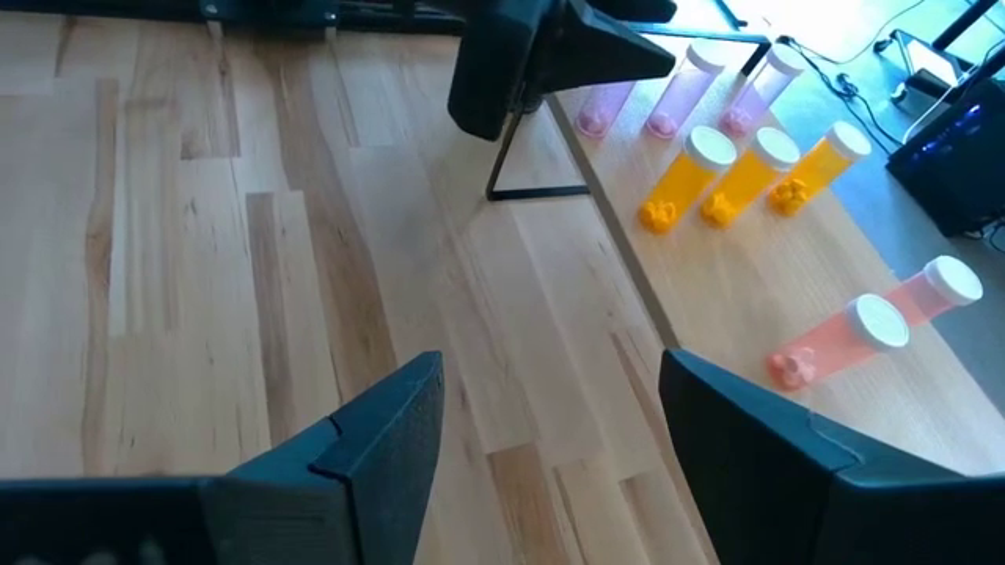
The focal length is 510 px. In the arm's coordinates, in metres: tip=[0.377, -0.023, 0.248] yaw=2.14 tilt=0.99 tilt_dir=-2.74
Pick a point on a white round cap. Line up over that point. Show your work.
White round cap: at (953, 281)
Spot straight below the gripper: (427, 544)
Offset right in the picture ≈ 0.231 m
Offset up in the picture ≈ 0.101 m
Picture right, in the arm's axes = (cos(yaw), sin(yaw)) = (cos(2.14), sin(2.14)) = (-0.539, 0.842)
Picture up, in the arm's axes = (-sin(yaw), cos(yaw)) = (-0.842, -0.539)
Move = offset right * picture right + offset up * picture up = 0.231 * (-0.539, 0.842) + 0.101 * (-0.842, -0.539) = (-0.210, 0.140) m
New position = tip + move = (0.377, -0.023) + (-0.210, 0.140) = (0.167, 0.117) m
Distance to move = sqrt((-0.210)^2 + 0.140^2) = 0.252 m
Already lined up (within 0.02 m)? 0.252 >= 0.02, so no
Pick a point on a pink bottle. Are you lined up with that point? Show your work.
Pink bottle: at (867, 330)
Spot straight below the gripper: (427, 544)
Offset right in the picture ≈ 0.166 m
Offset up in the picture ≈ 0.067 m
Picture right, in the arm's axes = (cos(yaw), sin(yaw)) = (cos(2.14), sin(2.14)) = (-0.539, 0.842)
Picture up, in the arm's axes = (-sin(yaw), cos(yaw)) = (-0.842, -0.539)
Move = offset right * picture right + offset up * picture up = 0.166 * (-0.539, 0.842) + 0.067 * (-0.842, -0.539) = (-0.146, 0.104) m
New position = tip + move = (0.377, -0.023) + (-0.146, 0.104) = (0.231, 0.081) m
Distance to move = sqrt((-0.146)^2 + 0.104^2) = 0.179 m
Lined up (within 0.02 m)? 0.179 >= 0.02, so no
